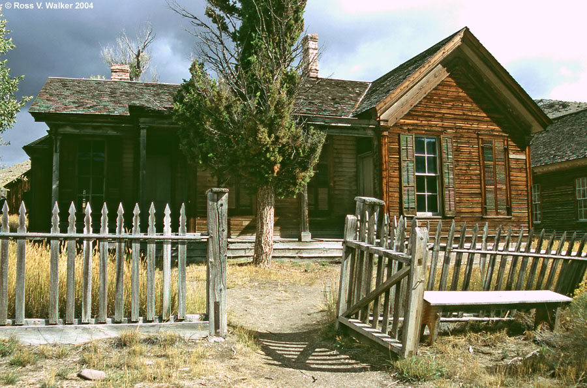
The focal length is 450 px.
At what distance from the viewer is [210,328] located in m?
4.66

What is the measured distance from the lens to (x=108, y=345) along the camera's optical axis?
4328 mm

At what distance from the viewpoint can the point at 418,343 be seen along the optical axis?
3984 millimetres

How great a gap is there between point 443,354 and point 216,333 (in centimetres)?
225

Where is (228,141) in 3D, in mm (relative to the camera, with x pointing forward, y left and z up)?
(9648, 1376, 1121)

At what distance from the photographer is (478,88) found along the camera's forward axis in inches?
530

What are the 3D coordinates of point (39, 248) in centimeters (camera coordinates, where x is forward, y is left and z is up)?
(592, 331, -71)

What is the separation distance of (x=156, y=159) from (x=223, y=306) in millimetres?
10245

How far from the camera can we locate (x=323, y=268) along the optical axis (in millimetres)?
10883

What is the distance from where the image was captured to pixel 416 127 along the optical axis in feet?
41.4

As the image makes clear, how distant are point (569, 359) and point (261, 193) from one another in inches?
287

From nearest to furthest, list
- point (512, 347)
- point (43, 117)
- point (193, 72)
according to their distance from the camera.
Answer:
point (512, 347) < point (193, 72) < point (43, 117)

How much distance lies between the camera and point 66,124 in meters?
12.1

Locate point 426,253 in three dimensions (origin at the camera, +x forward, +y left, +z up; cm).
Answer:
(396, -116, -52)

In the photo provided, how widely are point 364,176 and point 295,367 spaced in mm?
10141

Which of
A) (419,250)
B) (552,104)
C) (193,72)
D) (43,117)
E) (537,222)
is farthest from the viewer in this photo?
(552,104)

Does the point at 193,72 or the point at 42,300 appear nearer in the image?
the point at 42,300

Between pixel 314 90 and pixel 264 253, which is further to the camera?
pixel 314 90

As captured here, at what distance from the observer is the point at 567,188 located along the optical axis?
18.1 m

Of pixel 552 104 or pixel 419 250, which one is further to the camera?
pixel 552 104

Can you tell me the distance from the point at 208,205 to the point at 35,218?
11.3 meters

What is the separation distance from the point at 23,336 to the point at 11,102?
18269 mm

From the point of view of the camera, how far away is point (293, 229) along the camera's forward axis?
43.8 feet
